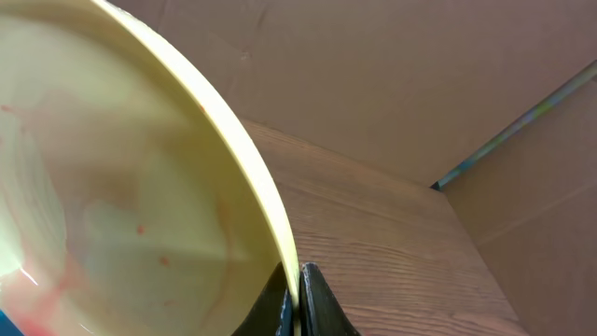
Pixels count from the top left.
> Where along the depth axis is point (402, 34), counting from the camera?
22.1 in
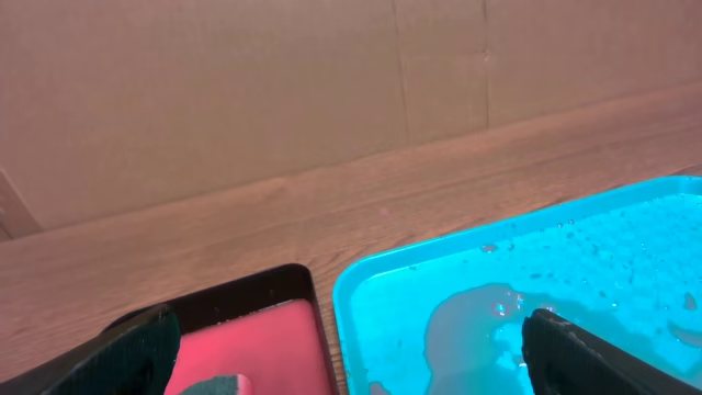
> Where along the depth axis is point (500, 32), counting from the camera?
22.4 in
